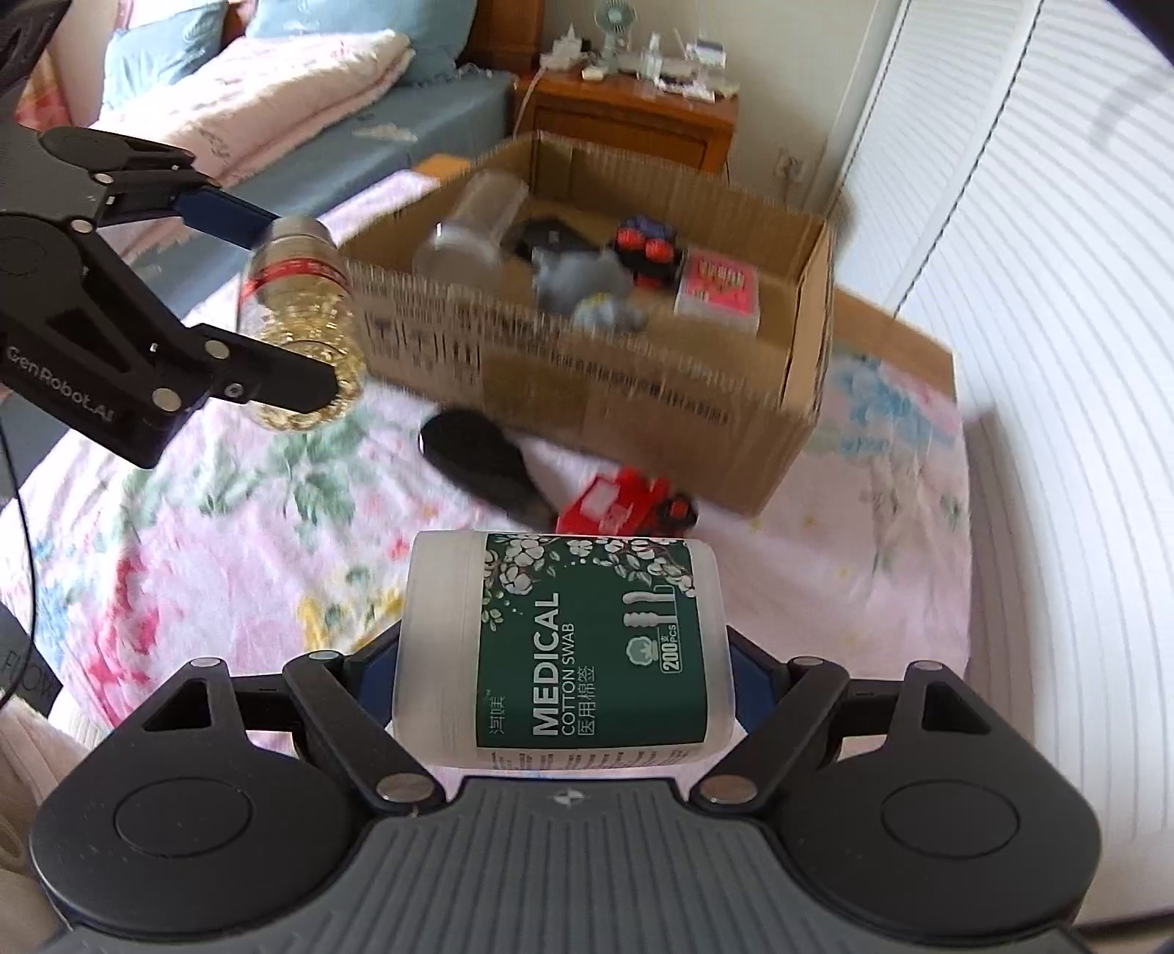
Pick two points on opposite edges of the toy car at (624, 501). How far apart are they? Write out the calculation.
True size ≈ 5.2 cm
Edges: (576, 500), (692, 503)
Size in pixels = sqrt((692 - 576)^2 + (503 - 500)^2) = 116 px
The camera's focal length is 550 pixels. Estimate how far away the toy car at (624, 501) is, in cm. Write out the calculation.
Distance = focal length * true size / size in pixels = 550 * 5.2 / 116 = 24.7 cm
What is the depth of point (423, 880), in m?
0.042
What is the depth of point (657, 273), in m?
0.338
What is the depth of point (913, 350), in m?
0.386
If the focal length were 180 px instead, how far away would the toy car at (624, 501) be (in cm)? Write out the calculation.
Distance = focal length * true size / size in pixels = 180 * 5.2 / 116 = 8.1 cm
